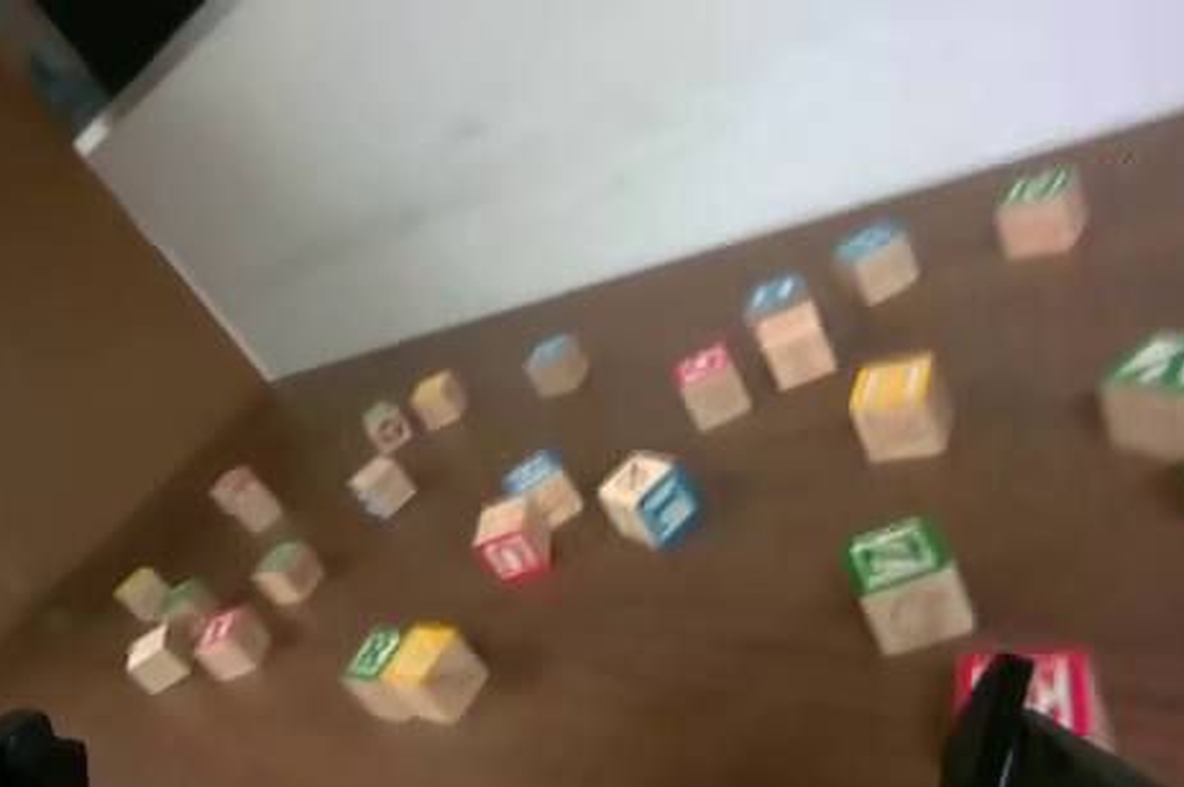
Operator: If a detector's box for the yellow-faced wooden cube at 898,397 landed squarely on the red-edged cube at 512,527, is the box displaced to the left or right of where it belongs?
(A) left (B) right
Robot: (A)
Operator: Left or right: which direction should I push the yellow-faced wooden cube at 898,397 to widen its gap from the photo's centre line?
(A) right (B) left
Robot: (A)
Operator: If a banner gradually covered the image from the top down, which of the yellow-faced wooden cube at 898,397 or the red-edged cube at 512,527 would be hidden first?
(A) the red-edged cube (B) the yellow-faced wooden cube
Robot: (B)
